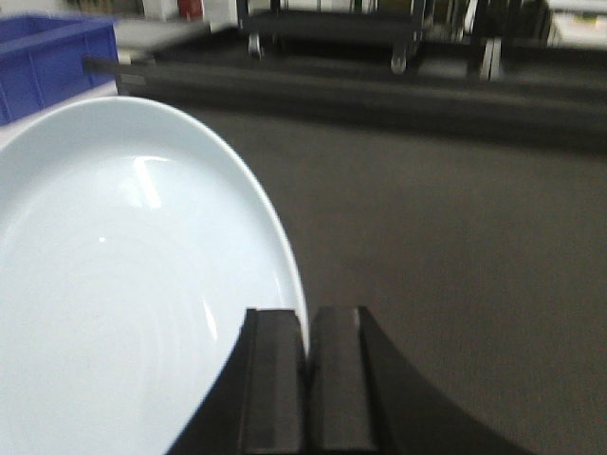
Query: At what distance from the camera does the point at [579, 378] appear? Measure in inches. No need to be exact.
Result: 18
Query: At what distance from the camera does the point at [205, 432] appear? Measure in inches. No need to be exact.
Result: 3
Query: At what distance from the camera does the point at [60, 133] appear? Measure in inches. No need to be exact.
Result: 8
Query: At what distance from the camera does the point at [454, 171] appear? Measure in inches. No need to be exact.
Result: 34
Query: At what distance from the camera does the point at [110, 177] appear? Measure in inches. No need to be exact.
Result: 8
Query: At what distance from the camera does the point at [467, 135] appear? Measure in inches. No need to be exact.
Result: 39
